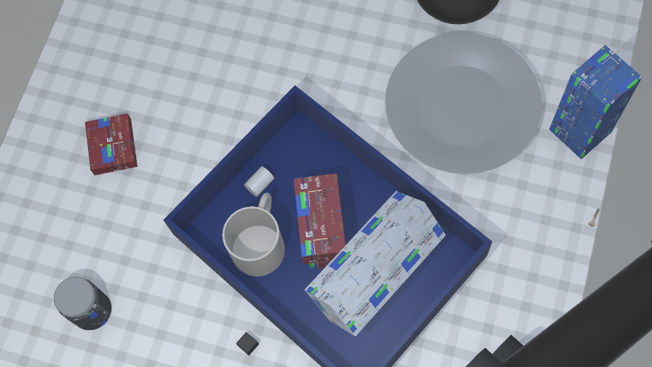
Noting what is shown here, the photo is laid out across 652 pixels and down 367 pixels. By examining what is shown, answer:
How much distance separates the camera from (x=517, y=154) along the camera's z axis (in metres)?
1.529

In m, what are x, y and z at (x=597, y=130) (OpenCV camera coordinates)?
(0.407, -0.079, 1.438)

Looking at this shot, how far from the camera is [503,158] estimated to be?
5.022 feet

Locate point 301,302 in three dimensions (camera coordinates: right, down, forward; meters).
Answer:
(-0.038, 0.184, 1.483)

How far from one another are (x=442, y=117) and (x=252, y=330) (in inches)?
18.33

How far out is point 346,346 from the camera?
57.27 inches

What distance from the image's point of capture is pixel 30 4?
8.068ft

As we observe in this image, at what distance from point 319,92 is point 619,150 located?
93.4cm

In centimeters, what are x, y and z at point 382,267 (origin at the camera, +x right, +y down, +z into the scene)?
(8.2, 12.2, 138.4)

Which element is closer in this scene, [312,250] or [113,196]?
[312,250]

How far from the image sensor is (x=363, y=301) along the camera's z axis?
1379 mm

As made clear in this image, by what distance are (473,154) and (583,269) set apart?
0.250 metres

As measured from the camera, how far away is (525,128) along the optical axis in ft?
5.081

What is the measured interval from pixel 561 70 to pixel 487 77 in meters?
0.123

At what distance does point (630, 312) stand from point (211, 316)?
2.145ft

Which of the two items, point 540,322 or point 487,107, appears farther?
point 487,107

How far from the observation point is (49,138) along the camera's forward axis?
1.609 metres

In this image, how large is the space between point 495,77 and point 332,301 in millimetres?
502

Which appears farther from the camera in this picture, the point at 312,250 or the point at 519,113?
the point at 519,113

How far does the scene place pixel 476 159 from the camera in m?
1.538

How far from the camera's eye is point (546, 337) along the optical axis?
108.5 cm
